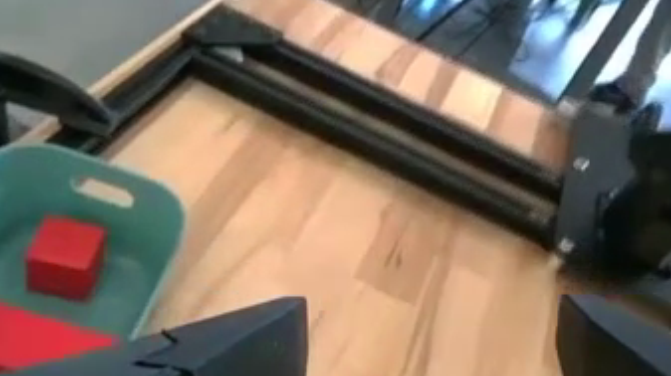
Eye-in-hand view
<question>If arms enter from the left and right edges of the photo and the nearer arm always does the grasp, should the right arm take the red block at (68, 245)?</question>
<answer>no</answer>
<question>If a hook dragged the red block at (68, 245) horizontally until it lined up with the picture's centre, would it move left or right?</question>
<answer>right</answer>
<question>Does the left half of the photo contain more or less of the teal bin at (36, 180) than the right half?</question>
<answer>more</answer>
